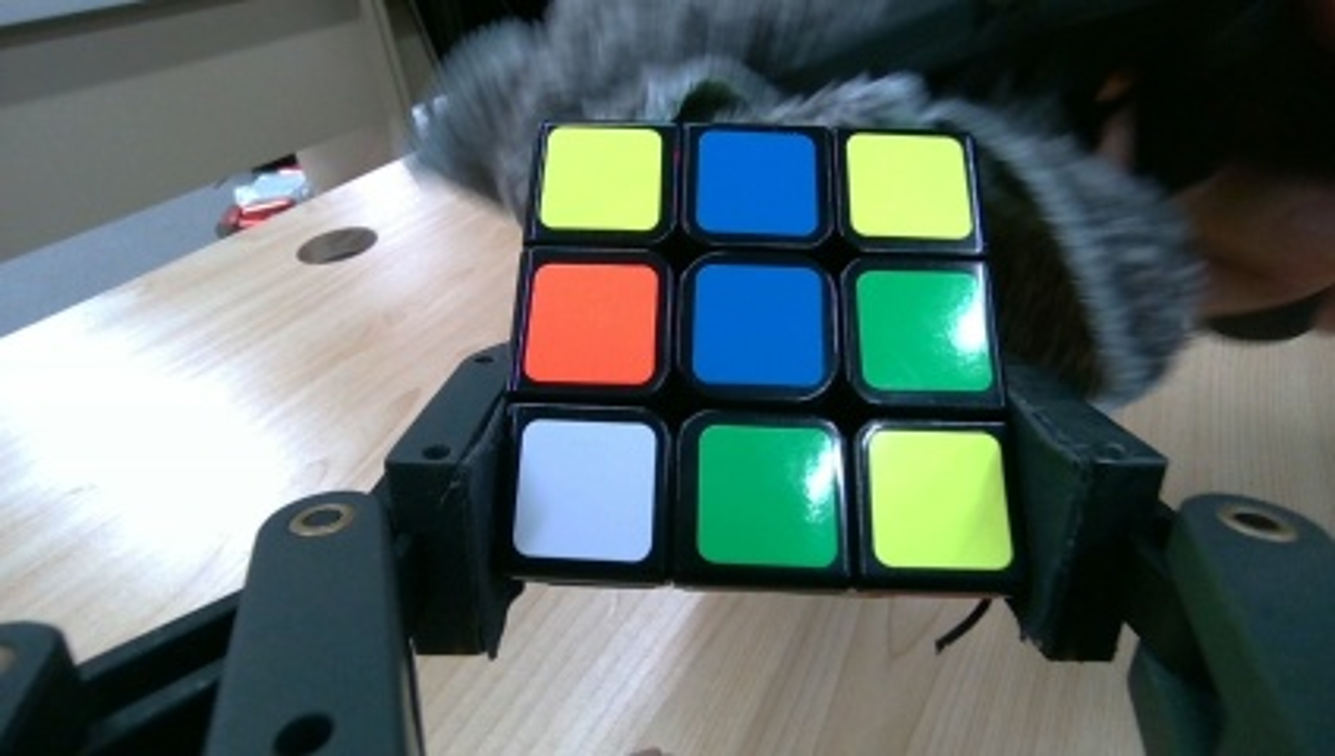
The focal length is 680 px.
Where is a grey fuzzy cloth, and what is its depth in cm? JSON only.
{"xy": [647, 58], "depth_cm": 13.1}
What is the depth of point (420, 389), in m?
0.307
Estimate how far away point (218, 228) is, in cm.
191.9
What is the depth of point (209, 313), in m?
0.373
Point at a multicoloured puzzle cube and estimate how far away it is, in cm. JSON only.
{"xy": [757, 398], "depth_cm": 8.6}
